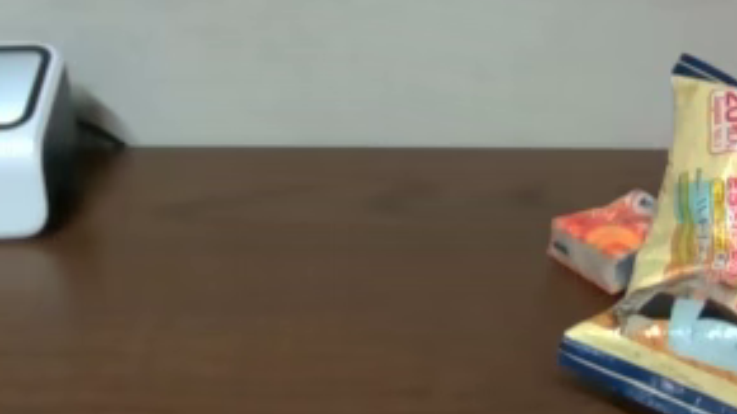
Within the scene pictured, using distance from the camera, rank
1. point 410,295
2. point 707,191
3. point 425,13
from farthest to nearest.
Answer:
point 425,13, point 410,295, point 707,191

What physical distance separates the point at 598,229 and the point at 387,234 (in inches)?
4.97

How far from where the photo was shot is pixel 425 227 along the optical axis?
0.51 m

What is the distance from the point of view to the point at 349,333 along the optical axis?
414mm

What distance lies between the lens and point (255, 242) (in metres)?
0.50

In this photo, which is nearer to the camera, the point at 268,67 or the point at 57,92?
the point at 57,92

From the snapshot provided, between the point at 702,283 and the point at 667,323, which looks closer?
the point at 667,323

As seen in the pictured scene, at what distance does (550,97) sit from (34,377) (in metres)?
0.40

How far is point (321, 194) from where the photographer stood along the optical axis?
55.4 centimetres

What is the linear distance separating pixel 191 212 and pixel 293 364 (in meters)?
0.17

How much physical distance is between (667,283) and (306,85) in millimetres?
319

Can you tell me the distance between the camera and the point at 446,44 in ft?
1.92

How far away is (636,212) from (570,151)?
164mm

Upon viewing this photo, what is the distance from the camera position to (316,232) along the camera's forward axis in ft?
1.66

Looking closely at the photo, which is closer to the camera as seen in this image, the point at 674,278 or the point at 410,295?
the point at 674,278

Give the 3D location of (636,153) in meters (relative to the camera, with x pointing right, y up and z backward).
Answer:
(0.199, 0.039, -0.617)

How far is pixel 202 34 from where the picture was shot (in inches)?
22.85

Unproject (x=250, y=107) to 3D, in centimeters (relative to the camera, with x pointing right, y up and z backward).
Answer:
(-8.6, 7.1, -60.8)

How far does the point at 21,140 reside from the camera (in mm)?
478

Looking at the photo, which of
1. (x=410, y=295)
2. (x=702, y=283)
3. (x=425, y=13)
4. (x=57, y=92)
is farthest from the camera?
(x=425, y=13)

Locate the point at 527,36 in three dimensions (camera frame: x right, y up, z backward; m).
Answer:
(0.110, 0.117, -0.584)

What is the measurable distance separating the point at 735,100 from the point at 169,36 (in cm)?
36.8

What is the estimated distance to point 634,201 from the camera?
0.48 meters
